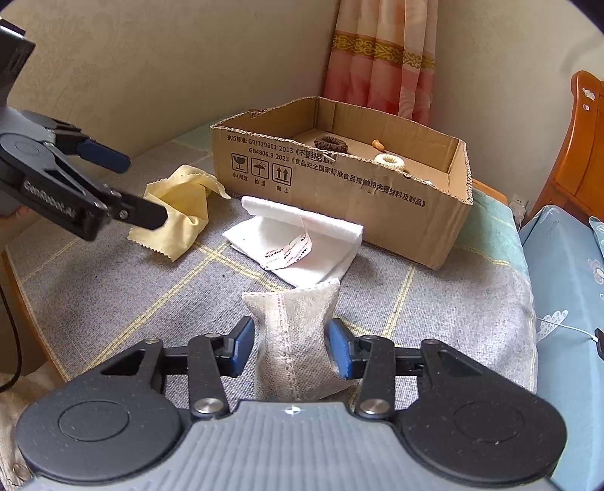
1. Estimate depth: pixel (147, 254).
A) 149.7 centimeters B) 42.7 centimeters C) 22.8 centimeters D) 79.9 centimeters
C)
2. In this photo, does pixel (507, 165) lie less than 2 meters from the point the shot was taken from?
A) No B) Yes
B)
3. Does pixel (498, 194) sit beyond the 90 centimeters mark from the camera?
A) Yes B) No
B)
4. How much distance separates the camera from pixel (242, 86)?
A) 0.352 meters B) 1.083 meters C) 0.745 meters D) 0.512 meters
D)
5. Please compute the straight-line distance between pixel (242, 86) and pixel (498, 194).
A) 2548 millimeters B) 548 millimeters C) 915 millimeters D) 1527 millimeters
B)
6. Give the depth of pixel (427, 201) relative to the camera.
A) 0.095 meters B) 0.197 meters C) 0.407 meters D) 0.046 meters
B)
